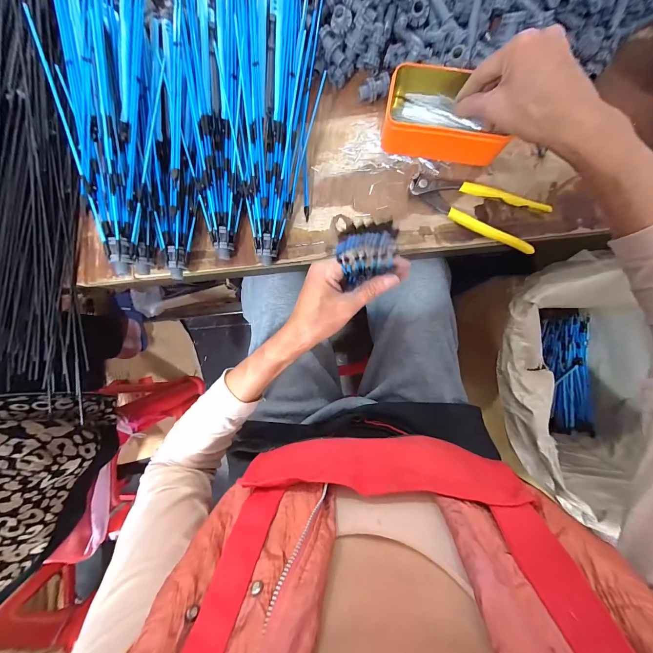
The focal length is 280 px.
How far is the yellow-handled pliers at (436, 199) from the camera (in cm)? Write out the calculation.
Opposite edges: (412, 195), (529, 243)
True span across the view ~ 15.7 cm
Apparent span = sqrt((529 - 412)**2 + (243 - 195)**2) = 126 px
Distance from the camera = focal length * true span / apparent span = 280 * 15.7 / 126 = 34.9 cm
